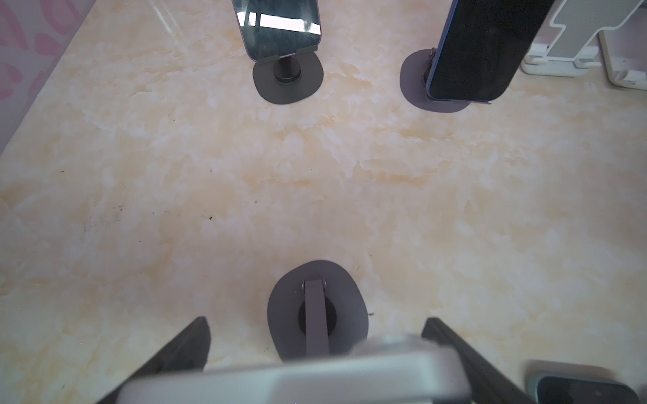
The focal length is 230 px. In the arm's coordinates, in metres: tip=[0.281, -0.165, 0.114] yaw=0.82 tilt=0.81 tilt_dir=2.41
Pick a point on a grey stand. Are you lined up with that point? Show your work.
Grey stand: pixel (317, 316)
Spot straight below the gripper: (313, 333)
Error right in the image ≈ 0.001 m
Error up in the image ≈ -0.001 m
Image right, in the arm's axes = (cos(yaw), sin(yaw)) = (cos(0.82), sin(0.82)) = (0.682, 0.731)
Image up, in the arm's axes = (-sin(yaw), cos(yaw)) = (-0.731, 0.682)
Move = error right × image right + error up × image up = 0.001 × (0.682, 0.731) + (-0.001) × (-0.731, 0.682) = (0.001, 0.000) m
New position = tip + move = (0.281, -0.165) + (0.001, 0.000) = (0.282, -0.165) m
Length of the move = √(0.001² + 0.000²) = 0.001 m
Lined up (within 0.02 m)? 0.001 < 0.02, so yes
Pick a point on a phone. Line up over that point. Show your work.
Phone: pixel (490, 30)
Spot straight below the gripper: (313, 333)
Error right in the image ≈ 0.140 m
Error up in the image ≈ 0.195 m
Image right, in the arm's axes = (cos(yaw), sin(yaw)) = (cos(0.82), sin(0.82)) = (0.682, 0.731)
Image up, in the arm's axes = (-sin(yaw), cos(yaw)) = (-0.731, 0.682)
Move = error right × image right + error up × image up = 0.140 × (0.682, 0.731) + 0.195 × (-0.731, 0.682) = (-0.047, 0.235) m
New position = tip + move = (0.281, -0.165) + (-0.047, 0.235) = (0.234, 0.070) m
Length of the move = √((-0.047)² + 0.235²) = 0.240 m
Lined up before moving (within 0.02 m)? 0.240 ≥ 0.02, so no
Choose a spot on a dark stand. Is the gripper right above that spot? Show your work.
Dark stand: pixel (288, 79)
Spot straight below the gripper: (313, 333)
Error right in the image ≈ -0.030 m
Error up in the image ≈ 0.231 m
Image right, in the arm's axes = (cos(yaw), sin(yaw)) = (cos(0.82), sin(0.82)) = (0.682, 0.731)
Image up, in the arm's axes = (-sin(yaw), cos(yaw)) = (-0.731, 0.682)
Move = error right × image right + error up × image up = -0.030 × (0.682, 0.731) + 0.231 × (-0.731, 0.682) = (-0.189, 0.136) m
New position = tip + move = (0.281, -0.165) + (-0.189, 0.136) = (0.092, -0.029) m
Length of the move = √((-0.189)² + 0.136²) = 0.233 m
Lined up (within 0.02 m)? 0.233 ≥ 0.02, so no
